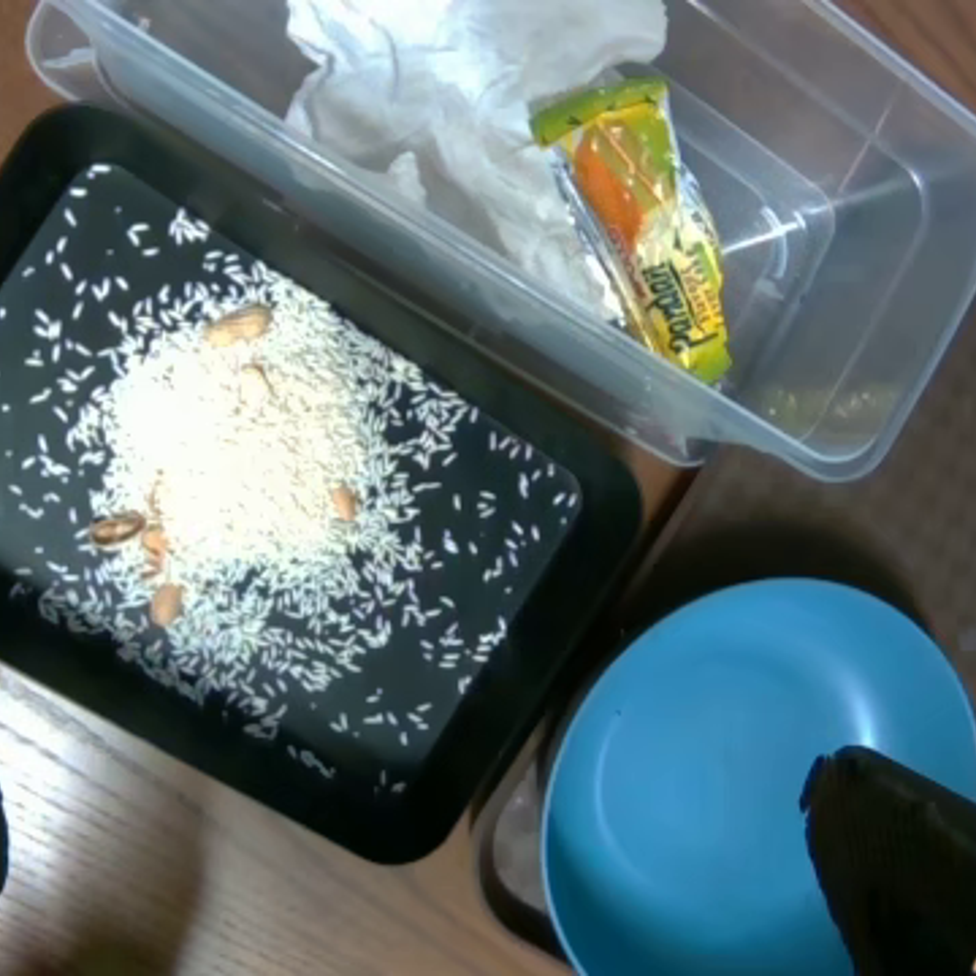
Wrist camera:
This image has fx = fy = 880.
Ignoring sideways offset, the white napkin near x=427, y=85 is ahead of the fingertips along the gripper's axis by 0.298 m.
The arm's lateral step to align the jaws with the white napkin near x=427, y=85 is 0.010 m right.
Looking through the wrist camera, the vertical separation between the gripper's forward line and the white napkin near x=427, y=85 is 0.064 m up.
